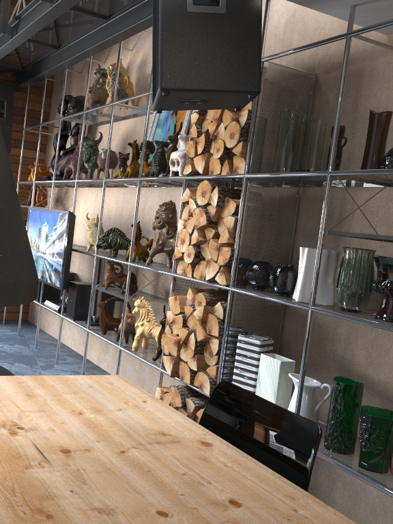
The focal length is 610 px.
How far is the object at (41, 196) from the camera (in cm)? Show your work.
Edge pixels: (42, 186), (41, 207)
Real span ≈ 22.0 cm
Span in pixels = √((42 - 41)² + (207 - 186)²) = 21 px
Distance = focal length × real span / span in pixels = 610 × 22.0 / 21 = 639.0 cm
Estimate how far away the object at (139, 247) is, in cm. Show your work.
Edge pixels: (139, 221), (126, 260)
Real span ≈ 28.9 cm
Span in pixels = √((139 - 126)² + (260 - 221)²) = 41 px
Distance = focal length × real span / span in pixels = 610 × 28.9 / 41 = 430.0 cm
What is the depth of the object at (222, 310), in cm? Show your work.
Edge pixels: (209, 312), (260, 312)
Real span ≈ 26.9 cm
Span in pixels = 260 - 209 = 51 px
Distance = focal length × real span / span in pixels = 610 × 26.9 / 51 = 321.7 cm
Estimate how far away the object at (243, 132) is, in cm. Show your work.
Edge pixels: (222, 138), (276, 131)
Real span ≈ 28.7 cm
Span in pixels = √((276 - 222)² + (138 - 131)²) = 54 px
Distance = focal length × real span / span in pixels = 610 × 28.7 / 54 = 324.2 cm
